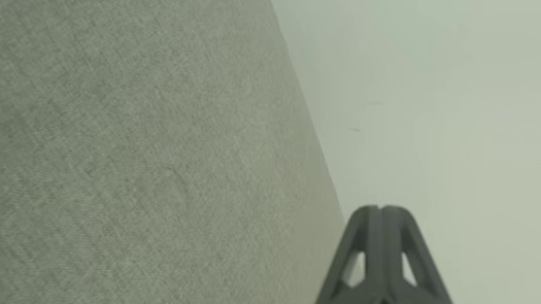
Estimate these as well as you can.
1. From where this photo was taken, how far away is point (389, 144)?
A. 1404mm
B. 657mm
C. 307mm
B. 657mm
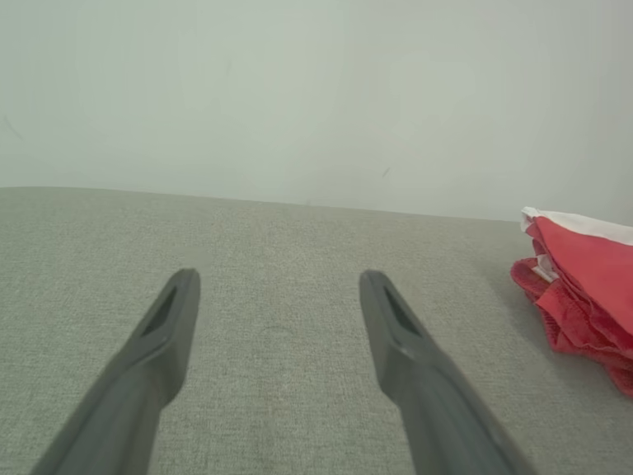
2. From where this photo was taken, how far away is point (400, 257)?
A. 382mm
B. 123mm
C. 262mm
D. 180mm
A. 382mm
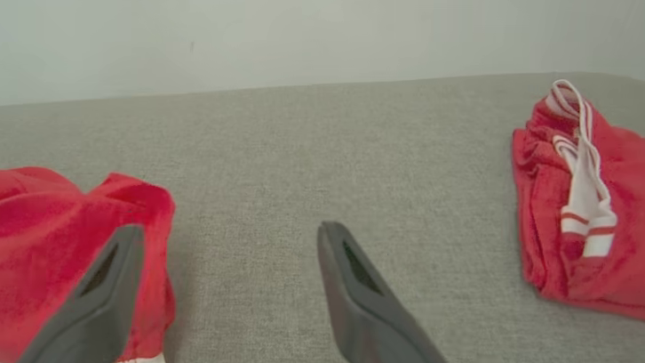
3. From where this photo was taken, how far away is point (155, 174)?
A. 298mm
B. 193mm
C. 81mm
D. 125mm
A. 298mm
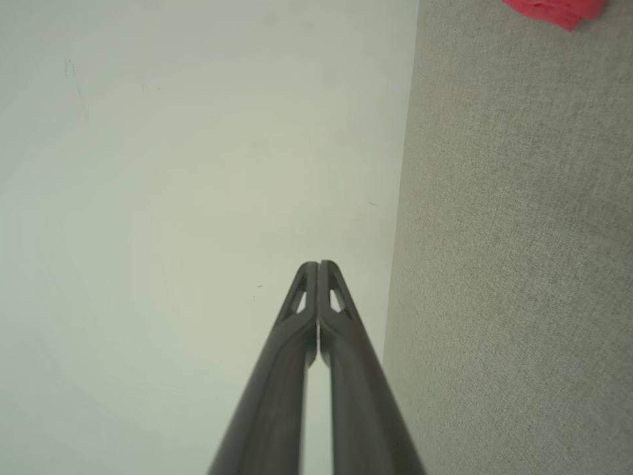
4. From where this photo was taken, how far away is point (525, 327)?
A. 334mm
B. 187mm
B. 187mm
